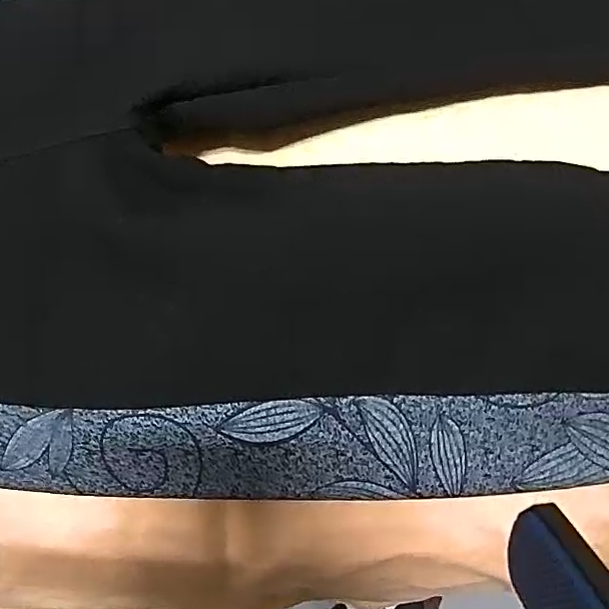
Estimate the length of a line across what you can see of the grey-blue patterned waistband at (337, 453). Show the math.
Actual span ≈ 4.7 cm
Edge pixels: (337, 397), (338, 498)
Span in pixels = √((338 - 337)² + (498 - 397)²) = 101 px
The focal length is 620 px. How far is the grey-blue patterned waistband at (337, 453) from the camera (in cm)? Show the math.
Distance = focal length × actual span / span in pixels = 620 × 4.7 / 101 = 28.9 cm
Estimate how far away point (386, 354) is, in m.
0.274
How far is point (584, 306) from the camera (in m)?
0.262
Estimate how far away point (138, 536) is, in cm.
29.1
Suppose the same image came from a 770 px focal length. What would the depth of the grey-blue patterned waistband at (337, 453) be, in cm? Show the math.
Distance = focal length × actual span / span in pixels = 770 × 4.7 / 101 = 35.8 cm
